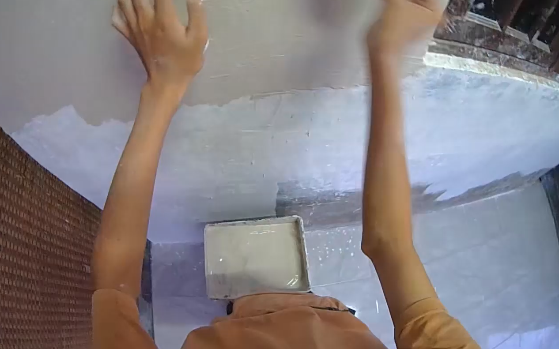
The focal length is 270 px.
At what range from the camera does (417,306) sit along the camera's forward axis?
231 mm

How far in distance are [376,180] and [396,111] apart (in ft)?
0.29

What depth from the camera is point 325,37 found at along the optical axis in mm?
345

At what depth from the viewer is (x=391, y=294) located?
11.20 inches

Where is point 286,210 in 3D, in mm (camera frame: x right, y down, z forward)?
(28, 146, 1112)

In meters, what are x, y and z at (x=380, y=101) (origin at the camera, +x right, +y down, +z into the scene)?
(0.110, -0.078, 0.271)

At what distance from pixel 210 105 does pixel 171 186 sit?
0.41 meters

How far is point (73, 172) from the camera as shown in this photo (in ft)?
1.79

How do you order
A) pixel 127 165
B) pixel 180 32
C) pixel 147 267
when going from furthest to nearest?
pixel 147 267 > pixel 127 165 > pixel 180 32

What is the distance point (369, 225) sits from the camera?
332 millimetres

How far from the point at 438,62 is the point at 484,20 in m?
0.15

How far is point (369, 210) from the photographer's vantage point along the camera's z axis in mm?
330

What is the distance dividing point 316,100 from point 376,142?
0.21m

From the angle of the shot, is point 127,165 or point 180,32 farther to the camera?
point 127,165

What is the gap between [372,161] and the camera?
1.022 feet

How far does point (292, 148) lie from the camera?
25.00 inches

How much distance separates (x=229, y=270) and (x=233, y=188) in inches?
12.79

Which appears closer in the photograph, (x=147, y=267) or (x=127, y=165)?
(x=127, y=165)

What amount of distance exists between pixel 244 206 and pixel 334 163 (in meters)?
0.39

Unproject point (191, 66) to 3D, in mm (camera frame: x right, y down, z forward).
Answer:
(-92, -111, 255)

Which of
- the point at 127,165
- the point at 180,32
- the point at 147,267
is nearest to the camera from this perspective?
the point at 180,32

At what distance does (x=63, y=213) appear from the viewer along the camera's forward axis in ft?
2.56
